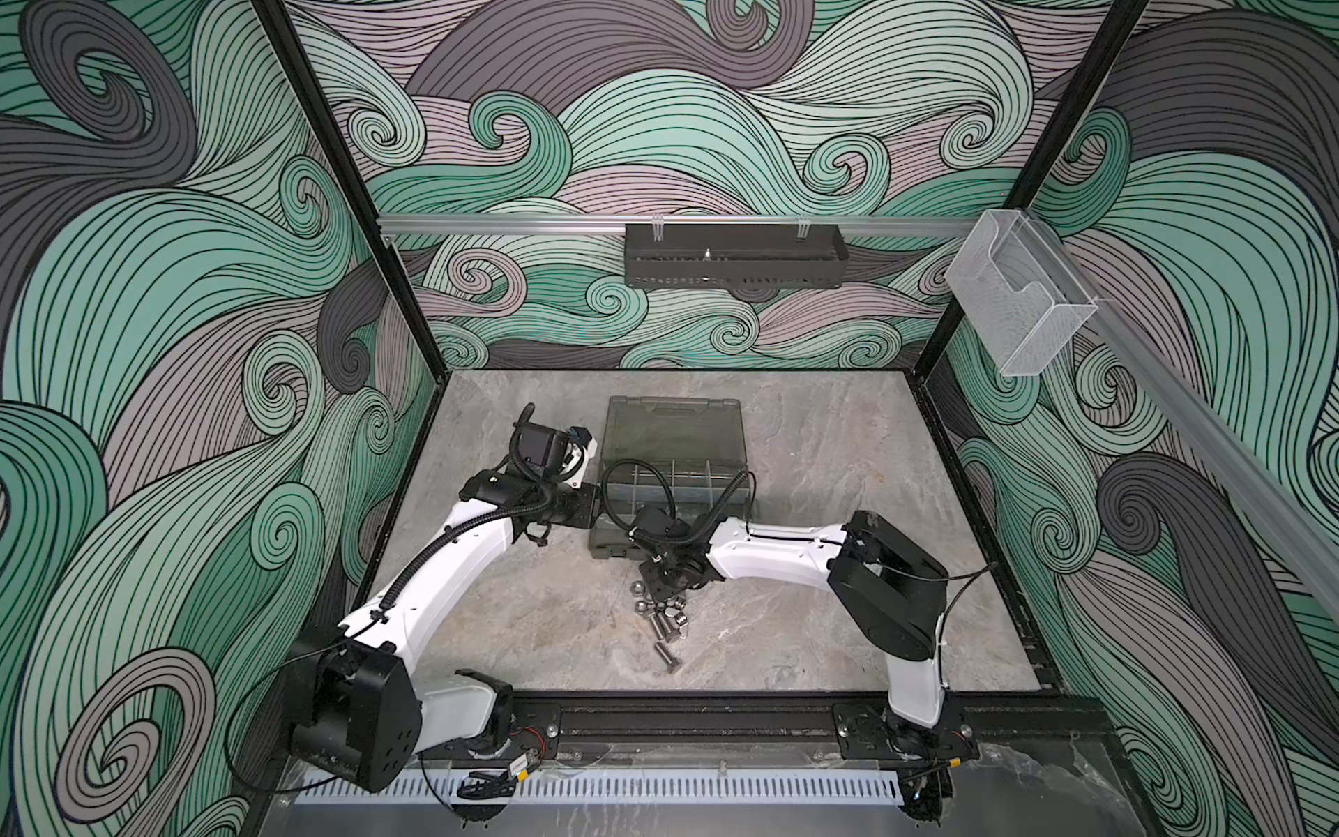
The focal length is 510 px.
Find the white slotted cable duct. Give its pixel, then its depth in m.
(865, 787), 0.709 m
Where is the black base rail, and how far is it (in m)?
(1005, 725), 0.754 m
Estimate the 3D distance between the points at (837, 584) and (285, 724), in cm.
49.0
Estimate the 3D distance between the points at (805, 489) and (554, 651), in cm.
56.1
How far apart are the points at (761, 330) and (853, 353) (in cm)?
24.4
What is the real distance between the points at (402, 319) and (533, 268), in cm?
31.7
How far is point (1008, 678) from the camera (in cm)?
80.3
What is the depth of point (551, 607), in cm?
87.7
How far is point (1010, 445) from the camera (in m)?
0.983
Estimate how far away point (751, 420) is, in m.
1.142
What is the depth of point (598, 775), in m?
0.719
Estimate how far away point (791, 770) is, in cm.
73.1
